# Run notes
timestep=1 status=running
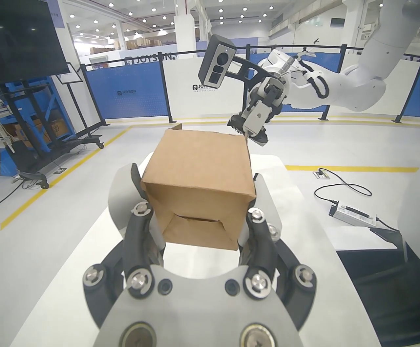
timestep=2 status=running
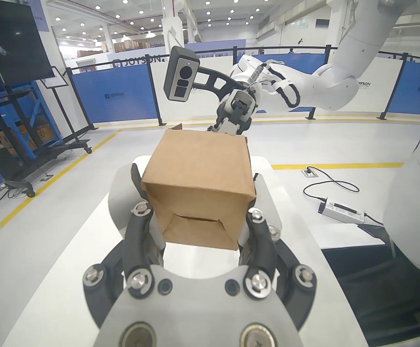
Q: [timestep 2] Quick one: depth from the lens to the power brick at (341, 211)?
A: Its depth is about 1.08 m.
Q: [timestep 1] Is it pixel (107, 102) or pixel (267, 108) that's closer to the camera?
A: Pixel (267, 108) is closest.
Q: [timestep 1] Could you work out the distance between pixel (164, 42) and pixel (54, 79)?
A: Roughly 3.04 m in a straight line.
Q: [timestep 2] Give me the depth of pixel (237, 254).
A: The depth is 0.34 m.
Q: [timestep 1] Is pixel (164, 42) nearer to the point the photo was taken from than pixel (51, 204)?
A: no
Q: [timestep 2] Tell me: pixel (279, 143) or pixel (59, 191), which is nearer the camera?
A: Pixel (59, 191).
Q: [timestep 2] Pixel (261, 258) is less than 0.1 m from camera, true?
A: yes
